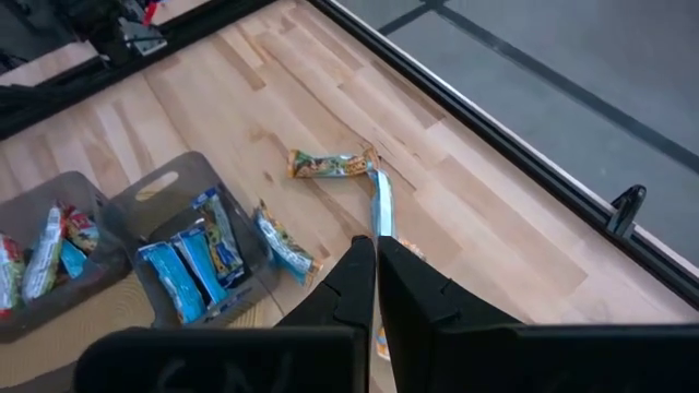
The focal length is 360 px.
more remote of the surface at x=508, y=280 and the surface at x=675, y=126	the surface at x=675, y=126
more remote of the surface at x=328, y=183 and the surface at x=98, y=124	the surface at x=98, y=124
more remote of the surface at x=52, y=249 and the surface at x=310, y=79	the surface at x=310, y=79
